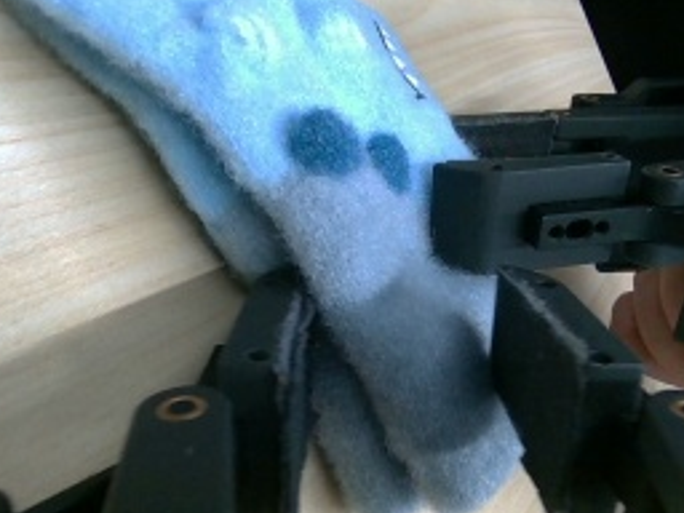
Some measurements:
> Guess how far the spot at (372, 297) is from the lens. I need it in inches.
3.5
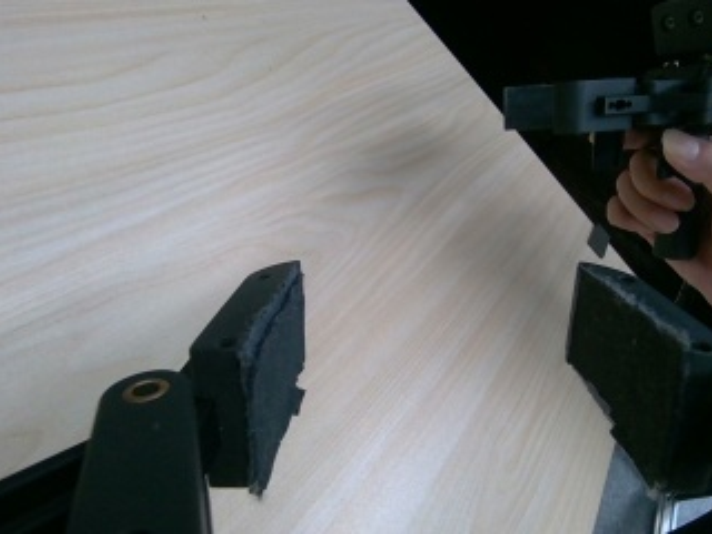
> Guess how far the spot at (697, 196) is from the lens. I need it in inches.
10.4
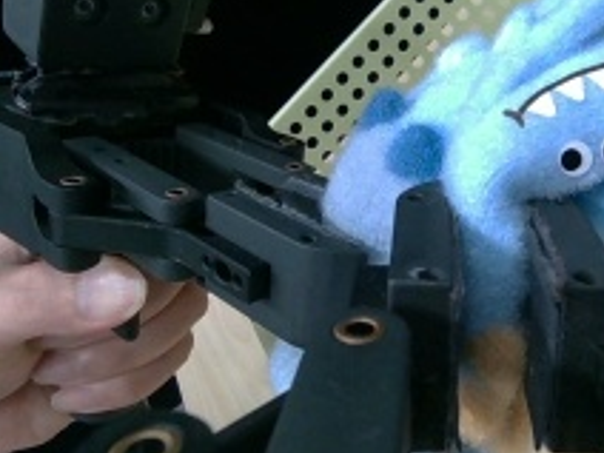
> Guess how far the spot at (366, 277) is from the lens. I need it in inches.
3.7
